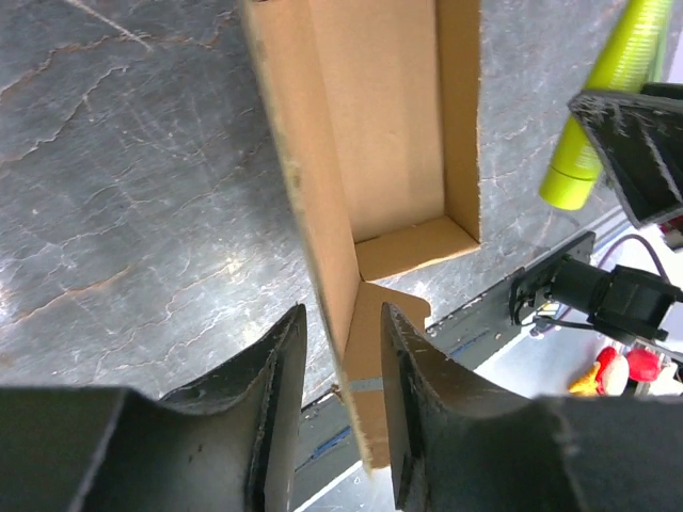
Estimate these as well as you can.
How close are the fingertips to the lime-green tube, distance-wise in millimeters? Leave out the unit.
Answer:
204
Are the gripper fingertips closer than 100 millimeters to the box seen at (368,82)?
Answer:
Nope.
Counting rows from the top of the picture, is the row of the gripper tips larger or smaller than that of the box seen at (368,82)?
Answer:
Larger.
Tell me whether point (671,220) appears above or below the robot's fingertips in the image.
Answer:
Above.
